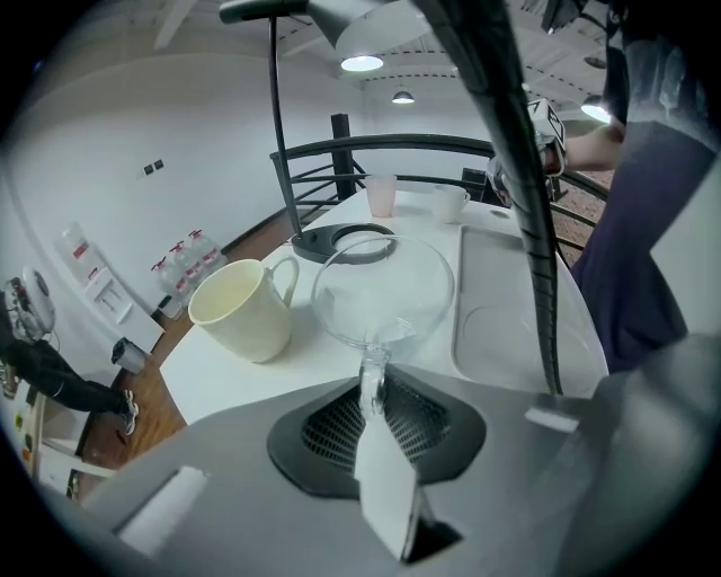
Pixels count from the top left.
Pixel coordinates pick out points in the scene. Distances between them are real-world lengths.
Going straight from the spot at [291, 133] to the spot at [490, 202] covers 2.871 m.
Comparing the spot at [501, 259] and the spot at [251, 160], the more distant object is the spot at [251, 160].
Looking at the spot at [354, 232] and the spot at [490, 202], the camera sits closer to the spot at [354, 232].
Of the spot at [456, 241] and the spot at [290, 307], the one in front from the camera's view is the spot at [290, 307].
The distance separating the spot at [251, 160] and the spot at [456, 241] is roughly 2.679 m.
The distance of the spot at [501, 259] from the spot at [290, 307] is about 0.363 m.
